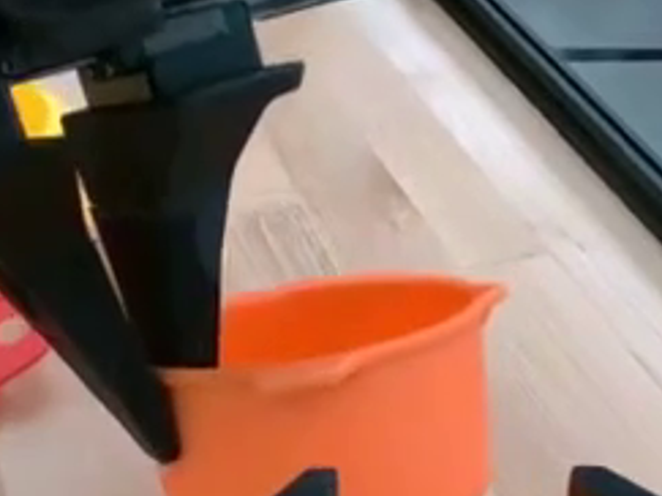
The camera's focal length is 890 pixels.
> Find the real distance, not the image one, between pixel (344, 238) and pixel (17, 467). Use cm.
Around 15.7cm.
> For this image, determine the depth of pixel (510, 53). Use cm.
Approximately 48.9cm.
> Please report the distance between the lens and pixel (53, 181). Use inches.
5.9in from the camera.
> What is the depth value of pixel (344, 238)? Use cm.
It's roughly 35.2cm from the lens.
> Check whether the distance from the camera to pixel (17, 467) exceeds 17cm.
Yes.
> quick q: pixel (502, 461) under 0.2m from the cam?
No.
